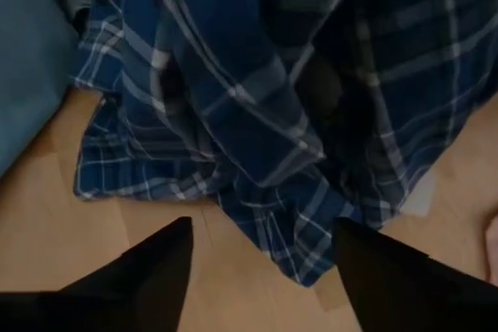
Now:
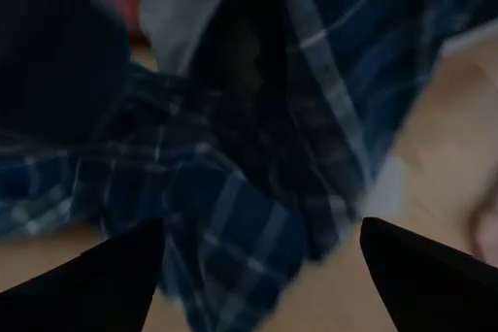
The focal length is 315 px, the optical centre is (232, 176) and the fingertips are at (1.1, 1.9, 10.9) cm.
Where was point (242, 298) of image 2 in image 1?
[319, 254]
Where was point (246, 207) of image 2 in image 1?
[326, 204]
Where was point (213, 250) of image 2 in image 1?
[305, 225]
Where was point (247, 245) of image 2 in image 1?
[326, 223]
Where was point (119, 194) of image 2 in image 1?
[242, 184]
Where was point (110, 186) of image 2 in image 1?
[238, 178]
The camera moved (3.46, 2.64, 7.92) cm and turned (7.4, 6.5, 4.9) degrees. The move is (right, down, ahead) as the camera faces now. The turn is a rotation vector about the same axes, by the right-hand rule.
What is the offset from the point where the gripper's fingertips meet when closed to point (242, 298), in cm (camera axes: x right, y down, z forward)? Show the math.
Same point in image 1: (319, 254)
Lens distortion: small
With the camera's turn undone = (319, 254) rotated by (-7.4, -6.5, -4.9) degrees = (292, 290)
Shift in x = 292 - 242 = 50 px
Pixels from centre = 292 - 232 = 60 px
Depth = (focal length * move right - pixels from centre * move ahead) / shift = (315 * 3.46 - 60 * 7.92) / 50 = (1089.9 - 475.2) / 50 = 614.7 / 50 = 12.3 cm
Right of the camera = (x - centre x) * depth / focal length = (242 - 232) * 12.3 / 315 = 0.4 cm
Down from the camera = (y - centre y) * depth / focal length = (298 - 176) * 12.3 / 315 = 4.8 cm
From the fingertips = (right, down, depth) - fingertips = (0.4, 4.8, 12.3) - (1.1, 1.9, 10.9) = (-0.7, 2.9, 1.4) cm
Between the fingers? no
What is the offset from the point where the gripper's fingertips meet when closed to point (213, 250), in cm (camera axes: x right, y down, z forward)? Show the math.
Same point in image 1: (305, 225)
Lens distortion: small
With the camera's turn undone = (305, 225) rotated by (-7.4, -6.5, -4.9) degrees = (275, 261)
Shift in x = 275 - 213 = 62 px
Pixels from centre = 275 - 232 = 43 px
Depth = (focal length * move right - pixels from centre * move ahead) / shift = (315 * 3.46 - 43 * 7.92) / 62 = (1089.9 - 340.56) / 62 = 749.34 / 62 = 12.1 cm
Right of the camera = (x - centre x) * depth / focal length = (213 - 232) * 12.1 / 315 = -0.7 cm
Down from the camera = (y - centre y) * depth / focal length = (250 - 176) * 12.1 / 315 = 2.8 cm
From the fingertips = (right, down, depth) - fingertips = (-0.7, 2.8, 12.1) - (1.1, 1.9, 10.9) = (-1.8, 0.9, 1.2) cm
Between the fingers? maybe
